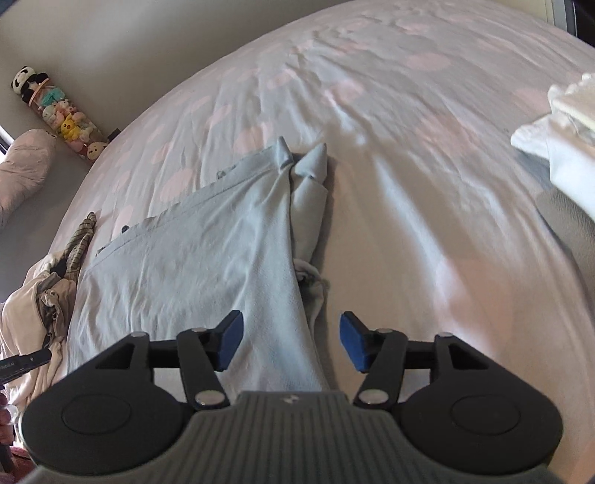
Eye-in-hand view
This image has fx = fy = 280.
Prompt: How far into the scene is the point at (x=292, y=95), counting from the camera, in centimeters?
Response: About 40.7 cm

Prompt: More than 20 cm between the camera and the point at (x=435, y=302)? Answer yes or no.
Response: No

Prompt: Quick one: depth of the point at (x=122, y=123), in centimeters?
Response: About 176.1 cm

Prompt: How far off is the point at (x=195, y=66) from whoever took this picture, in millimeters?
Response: About 1526 mm

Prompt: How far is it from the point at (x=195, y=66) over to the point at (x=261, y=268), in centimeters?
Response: About 193.1 cm

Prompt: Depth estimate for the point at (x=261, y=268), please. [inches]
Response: About 9.1 in

